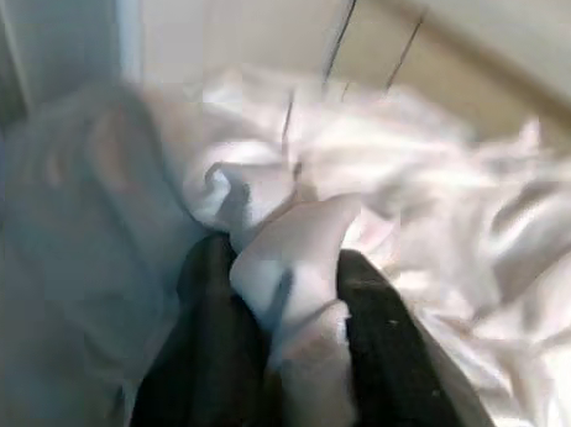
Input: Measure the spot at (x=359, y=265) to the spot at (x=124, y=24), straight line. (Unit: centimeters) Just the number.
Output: 23.9
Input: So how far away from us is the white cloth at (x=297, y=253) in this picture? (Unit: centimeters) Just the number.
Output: 6.9
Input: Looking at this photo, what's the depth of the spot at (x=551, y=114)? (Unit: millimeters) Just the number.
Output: 363
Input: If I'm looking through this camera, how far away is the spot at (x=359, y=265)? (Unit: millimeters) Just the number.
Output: 76
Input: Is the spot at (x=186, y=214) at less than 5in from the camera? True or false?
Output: true
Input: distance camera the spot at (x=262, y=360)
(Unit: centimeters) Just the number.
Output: 6.2
